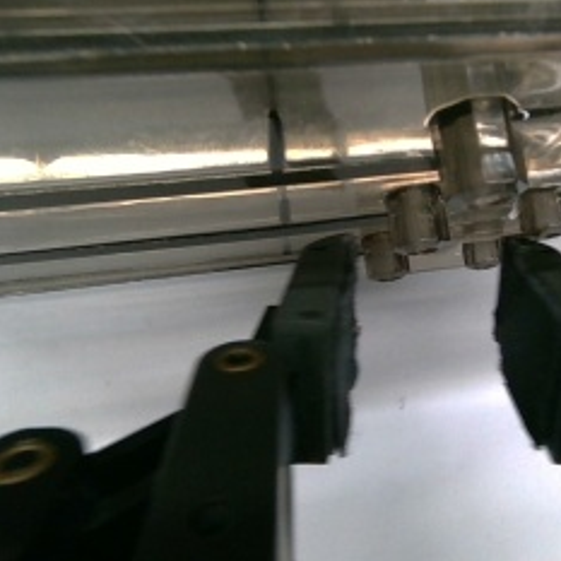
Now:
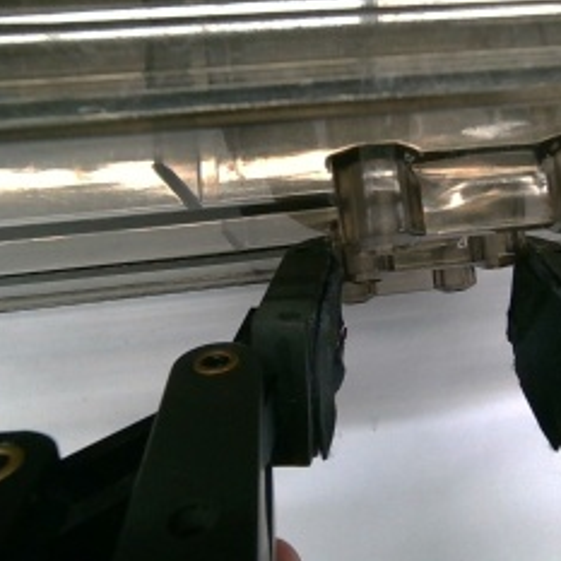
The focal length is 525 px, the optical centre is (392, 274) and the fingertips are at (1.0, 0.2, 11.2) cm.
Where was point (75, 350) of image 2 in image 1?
[96, 333]
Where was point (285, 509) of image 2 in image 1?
[301, 505]
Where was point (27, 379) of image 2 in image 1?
[46, 363]
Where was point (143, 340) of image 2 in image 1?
[166, 323]
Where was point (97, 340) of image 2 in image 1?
[119, 323]
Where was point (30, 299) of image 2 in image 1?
[49, 280]
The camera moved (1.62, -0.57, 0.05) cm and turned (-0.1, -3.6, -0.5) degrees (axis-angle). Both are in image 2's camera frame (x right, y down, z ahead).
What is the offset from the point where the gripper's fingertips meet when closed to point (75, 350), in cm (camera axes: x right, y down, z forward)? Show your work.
In image 1: (96, 333)
Lens distortion: small
With the camera's turn undone = (96, 333) rotated by (0.1, 3.6, 0.5) degrees = (138, 328)
Shift in x = 138 − 75 = 63 px
Pixels from centre = 138 − 392 = -254 px
Depth = (focal length × move right − pixels from centre × move ahead) / shift = (525 × 1.62 − (-254) × 0.05) / 63 = (850.5 − (-12.7)) / 63 = 863.2 / 63 = 13.7 cm
Right of the camera = (x − centre x) × depth / focal length = (75 − 392) × 13.7 / 525 = -8.3 cm
Down from the camera = (y − centre y) × depth / focal length = (350 − 274) × 13.7 / 525 = 2.0 cm
Offset = (right, down, depth) − fingertips = (-8.3, 2.0, 13.7) − (1.0, 0.2, 11.2) = (-9.3, 1.8, 2.5) cm
Between the fingers? no
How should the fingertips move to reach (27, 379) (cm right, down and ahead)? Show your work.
In image 1: (46, 363)
Lens distortion: small
With the camera's turn undone = (46, 363) rotated by (0.1, 3.6, 0.5) degrees = (91, 356)
Shift in x = 91 − 27 = 64 px
Pixels from centre = 91 − 392 = -301 px
Depth = (focal length × move right − pixels from centre × move ahead) / shift = (525 × 1.62 − (-301) × 0.05) / 64 = (850.5 − (-15.05)) / 64 = 865.55 / 64 = 13.5 cm
Right of the camera = (x − centre x) × depth / focal length = (27 − 392) × 13.5 / 525 = -9.4 cm
Down from the camera = (y − centre y) × depth / focal length = (379 − 274) × 13.5 / 525 = 2.7 cm
Offset = (right, down, depth) − fingertips = (-9.4, 2.7, 13.5) − (1.0, 0.2, 11.2) = (-10.4, 2.5, 2.3) cm
Between the fingers? no
